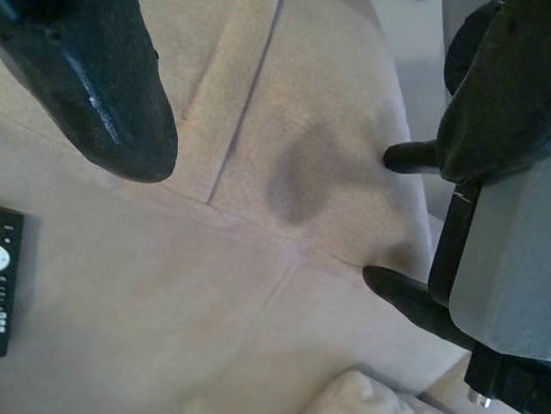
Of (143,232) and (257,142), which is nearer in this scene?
(257,142)

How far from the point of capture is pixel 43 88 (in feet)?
0.197

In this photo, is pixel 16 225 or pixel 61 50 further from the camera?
pixel 16 225

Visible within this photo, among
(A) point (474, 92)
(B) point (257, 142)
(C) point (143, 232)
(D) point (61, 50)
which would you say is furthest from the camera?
(C) point (143, 232)

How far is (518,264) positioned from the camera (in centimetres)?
11.9

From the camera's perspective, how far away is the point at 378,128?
0.256 metres

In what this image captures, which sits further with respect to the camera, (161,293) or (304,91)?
(161,293)

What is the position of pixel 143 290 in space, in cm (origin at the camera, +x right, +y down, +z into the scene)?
(-11.7, 7.3, 38.0)

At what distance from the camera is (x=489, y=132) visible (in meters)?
0.082

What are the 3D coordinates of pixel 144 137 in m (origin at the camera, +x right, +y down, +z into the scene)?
(-0.024, -0.012, 0.077)

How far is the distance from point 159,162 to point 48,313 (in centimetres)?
36.0

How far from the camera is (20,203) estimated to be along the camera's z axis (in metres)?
0.337

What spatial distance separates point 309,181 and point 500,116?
0.595 feet

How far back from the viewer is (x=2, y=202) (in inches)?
13.13

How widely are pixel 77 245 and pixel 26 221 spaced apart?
0.043m

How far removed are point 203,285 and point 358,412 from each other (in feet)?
0.675

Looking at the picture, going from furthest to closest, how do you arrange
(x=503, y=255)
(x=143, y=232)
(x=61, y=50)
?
(x=143, y=232), (x=503, y=255), (x=61, y=50)

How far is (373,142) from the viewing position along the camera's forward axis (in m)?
0.254

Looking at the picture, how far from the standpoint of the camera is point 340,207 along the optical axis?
10.14 inches

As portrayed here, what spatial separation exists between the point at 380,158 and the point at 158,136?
19.1cm

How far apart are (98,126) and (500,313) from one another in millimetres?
112

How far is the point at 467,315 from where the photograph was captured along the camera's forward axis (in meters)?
0.127

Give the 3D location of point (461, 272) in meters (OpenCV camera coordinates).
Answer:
(0.057, 0.020, 0.134)
